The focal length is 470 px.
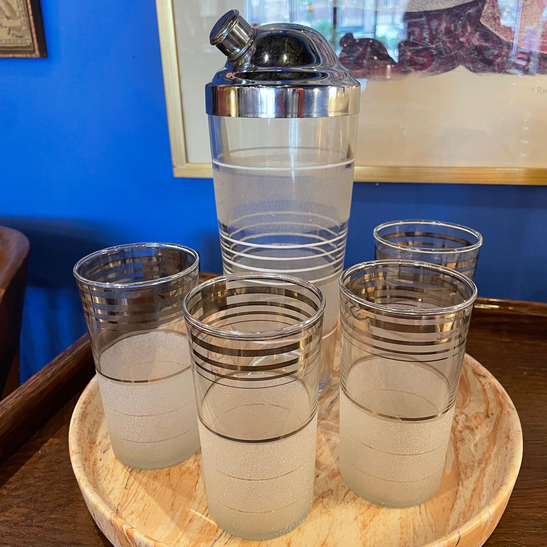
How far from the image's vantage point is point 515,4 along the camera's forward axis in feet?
1.77

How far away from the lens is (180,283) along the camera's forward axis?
0.37m

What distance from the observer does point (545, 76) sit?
1.82ft

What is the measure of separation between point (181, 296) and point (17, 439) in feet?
0.70

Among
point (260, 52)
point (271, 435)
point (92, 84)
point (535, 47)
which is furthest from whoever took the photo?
point (92, 84)

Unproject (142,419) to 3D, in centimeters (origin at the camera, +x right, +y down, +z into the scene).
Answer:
(-10, 12, 38)

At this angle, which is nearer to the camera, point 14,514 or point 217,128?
point 14,514

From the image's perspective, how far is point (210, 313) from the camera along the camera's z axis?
337mm

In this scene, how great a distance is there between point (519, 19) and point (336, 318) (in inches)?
16.2

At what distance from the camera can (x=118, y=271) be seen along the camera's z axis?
42 cm

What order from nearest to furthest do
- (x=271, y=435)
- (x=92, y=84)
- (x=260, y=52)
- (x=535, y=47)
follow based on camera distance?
(x=271, y=435)
(x=260, y=52)
(x=535, y=47)
(x=92, y=84)

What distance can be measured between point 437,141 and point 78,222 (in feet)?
1.92

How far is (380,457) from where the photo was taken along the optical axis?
0.34 metres

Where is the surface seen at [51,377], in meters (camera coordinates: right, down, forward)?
(-0.23, 0.11, 0.48)

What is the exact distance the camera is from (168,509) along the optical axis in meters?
0.36

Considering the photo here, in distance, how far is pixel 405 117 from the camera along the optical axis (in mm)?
601

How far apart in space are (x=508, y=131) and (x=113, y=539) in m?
0.60

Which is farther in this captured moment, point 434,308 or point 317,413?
point 317,413

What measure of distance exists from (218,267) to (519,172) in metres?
0.45

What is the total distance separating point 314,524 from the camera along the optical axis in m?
0.34

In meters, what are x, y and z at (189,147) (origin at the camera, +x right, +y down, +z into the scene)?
(-0.12, -0.19, 0.69)

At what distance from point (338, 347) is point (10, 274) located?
435 millimetres

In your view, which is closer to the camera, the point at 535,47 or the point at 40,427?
the point at 40,427
